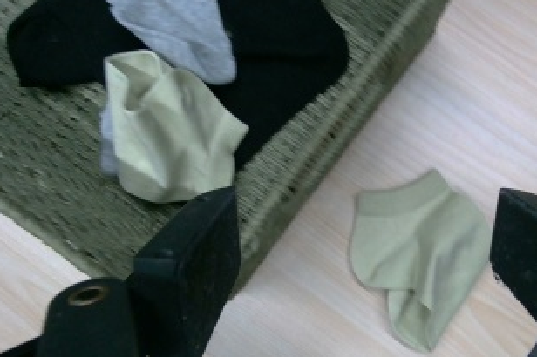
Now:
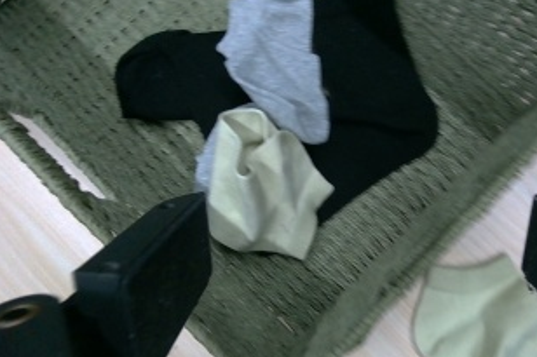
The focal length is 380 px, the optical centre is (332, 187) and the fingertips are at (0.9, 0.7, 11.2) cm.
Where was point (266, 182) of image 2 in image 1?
[168, 123]
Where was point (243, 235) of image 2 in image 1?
[156, 185]
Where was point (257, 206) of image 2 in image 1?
[157, 146]
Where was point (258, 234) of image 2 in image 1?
[171, 180]
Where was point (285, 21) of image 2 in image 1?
out of view
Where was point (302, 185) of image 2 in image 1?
[213, 127]
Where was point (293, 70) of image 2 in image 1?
[191, 13]
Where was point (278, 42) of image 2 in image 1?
out of view
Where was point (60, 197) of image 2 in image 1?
out of view
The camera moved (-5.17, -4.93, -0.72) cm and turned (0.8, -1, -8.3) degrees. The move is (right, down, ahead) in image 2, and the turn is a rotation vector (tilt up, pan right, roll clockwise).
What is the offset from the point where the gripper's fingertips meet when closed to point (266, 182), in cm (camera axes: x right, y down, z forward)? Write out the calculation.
In image 1: (168, 123)
Lens distortion: small
Corrected for the turn = (168, 123) rotated by (-0.8, 1, 8.3) degrees = (187, 107)
Disparity in x = 187 - 266 = -79 px
Pixels from centre = 187 - 332 = -145 px
Depth = (focal length * move right - pixels from centre * move ahead) / disparity = (380 * (-5.17) - (-145) * (-0.72)) / (-79) = (-1964.6 - 104.4) / (-79) = -2069 / (-79) = 26.2 cm
Right of the camera = (x - centre x) * depth / focal length = (266 - 332) * 26.2 / 380 = -4.6 cm
Down from the camera = (y - centre y) * depth / focal length = (182 - 187) * 26.2 / 380 = -0.3 cm
From the fingertips = (right, down, depth) - fingertips = (-4.6, -0.3, 26.2) - (0.9, 0.7, 11.2) = (-5.5, -1.0, 15.0) cm
If I closed now, would that point be between the fingertips? no
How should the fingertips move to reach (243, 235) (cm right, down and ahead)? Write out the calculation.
In image 1: (156, 185)
Lens distortion: small
Corrected for the turn = (156, 185) rotated by (-0.8, 1, 8.3) degrees = (166, 166)
Disparity in x = 166 - 243 = -77 px
Pixels from centre = 166 - 332 = -166 px
Depth = (focal length * move right - pixels from centre * move ahead) / disparity = (380 * (-5.17) - (-166) * (-0.72)) / (-77) = (-1964.6 - 119.52) / (-77) = -2084.12 / (-77) = 27.1 cm
Right of the camera = (x - centre x) * depth / focal length = (243 - 332) * 27.1 / 380 = -6.3 cm
Down from the camera = (y - centre y) * depth / focal length = (235 - 187) * 27.1 / 380 = 3.4 cm
From the fingertips = (right, down, depth) - fingertips = (-6.3, 3.4, 27.1) - (0.9, 0.7, 11.2) = (-7.2, 2.7, 15.9) cm
If I closed now, would that point be between the fingertips? no
